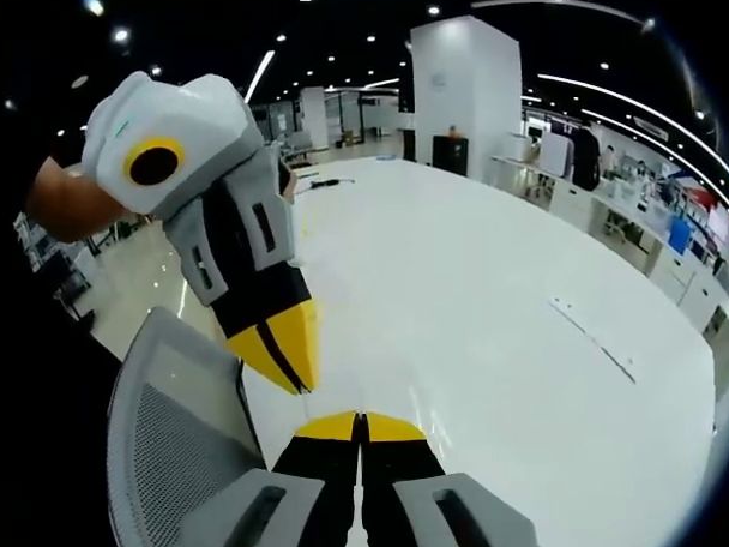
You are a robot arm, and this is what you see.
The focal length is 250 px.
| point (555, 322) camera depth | 38 centimetres |
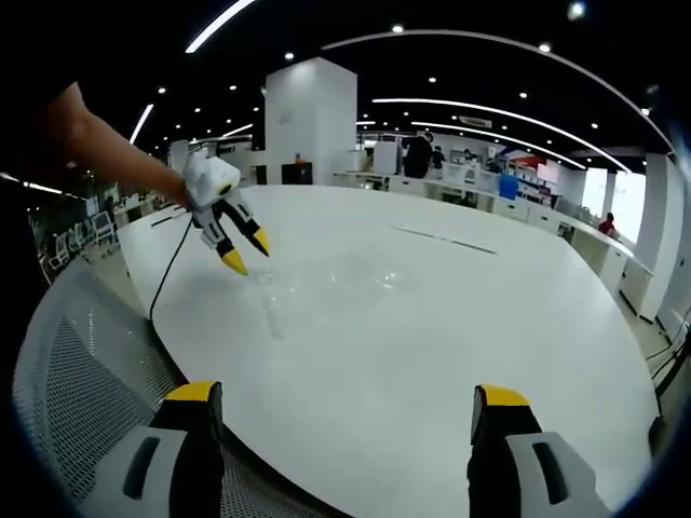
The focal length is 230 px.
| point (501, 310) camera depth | 29 centimetres |
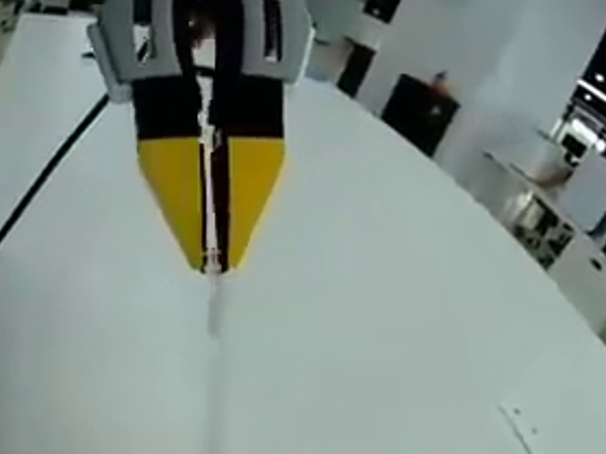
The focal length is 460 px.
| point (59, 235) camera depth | 41 centimetres |
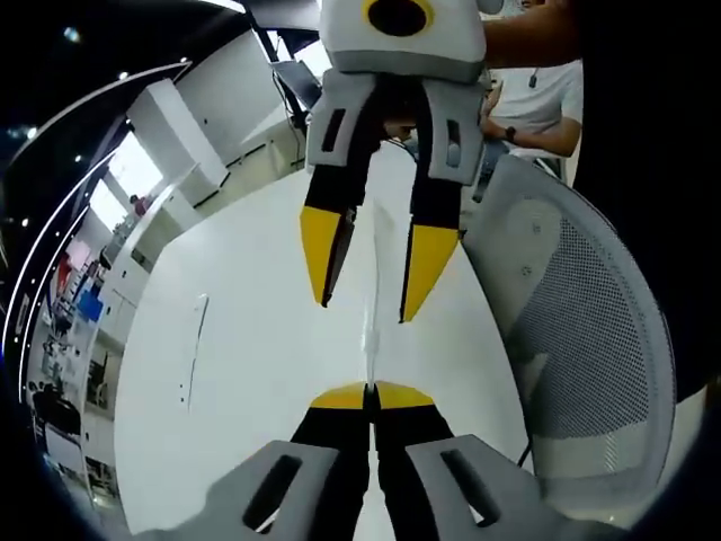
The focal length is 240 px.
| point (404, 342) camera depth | 31 centimetres |
